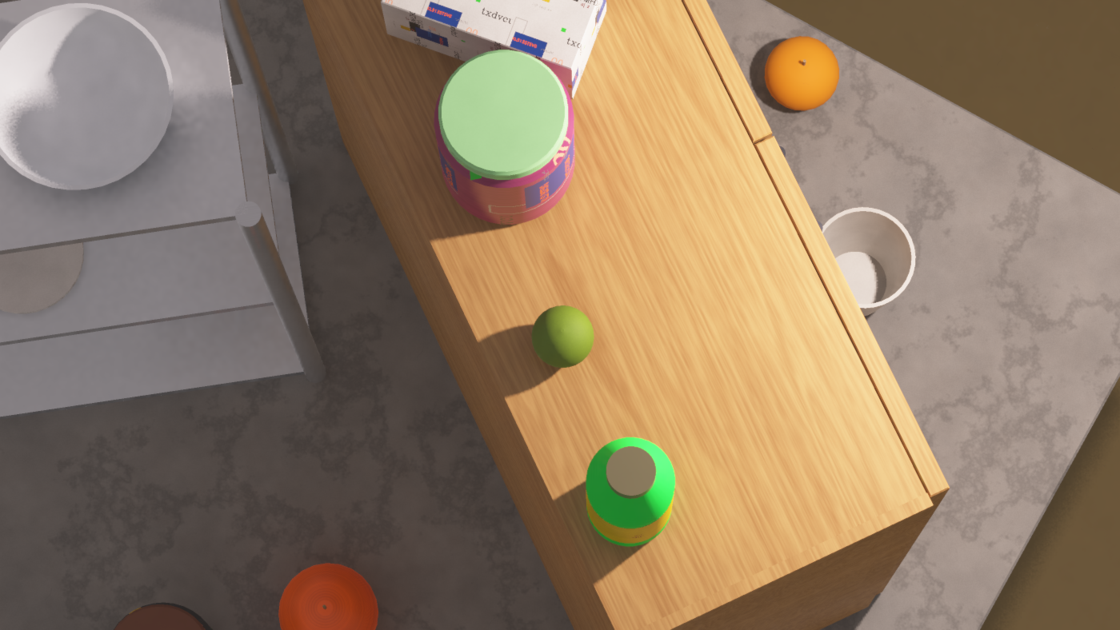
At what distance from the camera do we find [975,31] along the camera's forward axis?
3887mm

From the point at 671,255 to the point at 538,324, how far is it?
0.10 metres

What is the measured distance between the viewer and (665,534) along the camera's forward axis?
2274mm

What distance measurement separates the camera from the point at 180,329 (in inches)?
112.49

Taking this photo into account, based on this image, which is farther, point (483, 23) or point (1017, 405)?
point (1017, 405)

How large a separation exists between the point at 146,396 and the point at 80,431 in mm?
59

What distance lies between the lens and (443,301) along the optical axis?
2485 millimetres

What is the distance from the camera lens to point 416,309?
287.0 centimetres

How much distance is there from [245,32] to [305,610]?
1.680 ft

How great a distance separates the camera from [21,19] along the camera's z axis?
233.3cm

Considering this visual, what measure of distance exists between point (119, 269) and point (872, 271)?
0.64 m

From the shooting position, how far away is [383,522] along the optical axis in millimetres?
2836

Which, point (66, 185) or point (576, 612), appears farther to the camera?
point (576, 612)

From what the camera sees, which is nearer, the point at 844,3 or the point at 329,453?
the point at 329,453

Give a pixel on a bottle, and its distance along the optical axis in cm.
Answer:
(630, 491), 214.0 cm

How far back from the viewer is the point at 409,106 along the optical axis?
7.646ft

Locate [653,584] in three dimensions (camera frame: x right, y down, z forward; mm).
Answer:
(59, 170, 2268)

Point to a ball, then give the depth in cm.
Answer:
[562,336], 225.9 cm

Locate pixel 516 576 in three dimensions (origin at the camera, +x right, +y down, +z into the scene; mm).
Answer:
(-34, 207, 2827)
